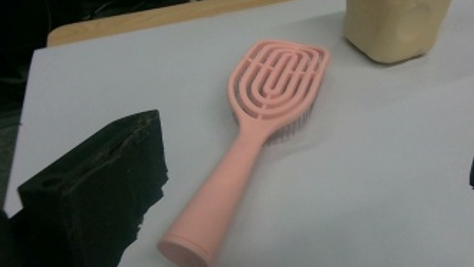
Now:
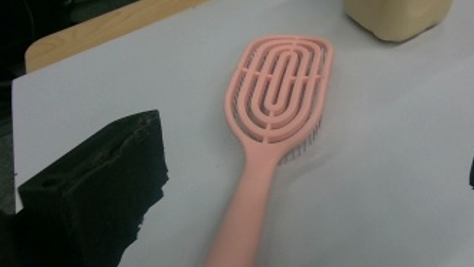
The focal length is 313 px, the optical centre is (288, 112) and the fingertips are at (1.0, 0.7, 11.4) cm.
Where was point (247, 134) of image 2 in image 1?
[244, 110]
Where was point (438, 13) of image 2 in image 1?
[424, 43]
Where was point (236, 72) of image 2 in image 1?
[241, 62]
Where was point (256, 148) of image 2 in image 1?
[250, 122]
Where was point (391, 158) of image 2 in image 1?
[374, 151]
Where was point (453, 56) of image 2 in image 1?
[436, 81]
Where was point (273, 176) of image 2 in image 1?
[262, 150]
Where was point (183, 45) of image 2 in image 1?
[195, 44]
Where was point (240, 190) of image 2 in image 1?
[230, 152]
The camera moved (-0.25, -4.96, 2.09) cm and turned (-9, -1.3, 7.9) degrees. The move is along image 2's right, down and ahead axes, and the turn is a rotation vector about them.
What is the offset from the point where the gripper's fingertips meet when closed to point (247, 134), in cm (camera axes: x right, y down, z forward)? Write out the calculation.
Match in image 1: (244, 110)
Lens distortion: small
With the camera's turn undone = (244, 110) rotated by (9, 1.3, -7.9) degrees = (247, 66)
Parallax in y = 66 - 134 = -68 px
Pixels from centre = 66 - 112 = -46 px
Depth = (focal length * move down - pixels from centre * move ahead) / parallax = (313 * (-4.96) - (-46) * 2.09) / (-68) = (-1552.48 - (-96.14)) / (-68) = -1456.34 / (-68) = 21.4 cm
Right of the camera = (x - centre x) * depth / focal length = (247 - 288) * 21.4 / 313 = -2.8 cm
Down from the camera = (y - centre y) * depth / focal length = (134 - 112) * 21.4 / 313 = 1.5 cm
Offset = (right, down, depth) - fingertips = (-2.8, 1.5, 21.4) - (1.0, 0.7, 11.4) = (-3.8, 0.8, 10.0) cm
Is that point where the fingertips would close? no
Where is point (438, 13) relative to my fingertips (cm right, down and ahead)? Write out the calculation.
Match in image 1: (424, 43)
Lens distortion: small
With the camera's turn undone = (424, 43) rotated by (9, 1.3, -7.9) degrees = (425, -32)
Parallax in y = -32 - 13 = -45 px
Pixels from centre = -32 - 112 = -144 px
Depth = (focal length * move down - pixels from centre * move ahead) / parallax = (313 * (-4.96) - (-144) * 2.09) / (-45) = (-1552.48 - (-300.96)) / (-45) = -1251.52 / (-45) = 27.8 cm
Right of the camera = (x - centre x) * depth / focal length = (438 - 288) * 27.8 / 313 = 13.3 cm
Down from the camera = (y - centre y) * depth / focal length = (13 - 112) * 27.8 / 313 = -8.8 cm
Offset = (right, down, depth) - fingertips = (13.3, -8.8, 27.8) - (1.0, 0.7, 11.4) = (12.3, -9.5, 16.4) cm
Is that point where the fingertips would close? no
